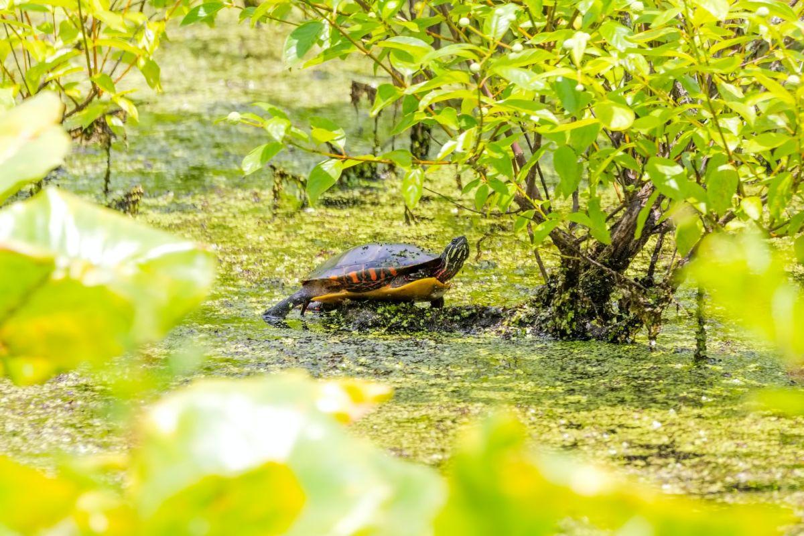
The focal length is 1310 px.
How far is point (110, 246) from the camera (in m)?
0.571
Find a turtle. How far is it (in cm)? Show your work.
Position in the image: (378, 277)
Edges: (262, 315), (467, 256)
Size in the image = sqrt((467 - 262)^2 + (315 - 256)^2) = 213 px
Actual size ≈ 21.5 cm
Distance from the camera = focal length * actual size / size in the image = 1310 * 21.5 / 213 = 132.2 cm
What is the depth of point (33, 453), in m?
0.975
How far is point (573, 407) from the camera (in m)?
1.033
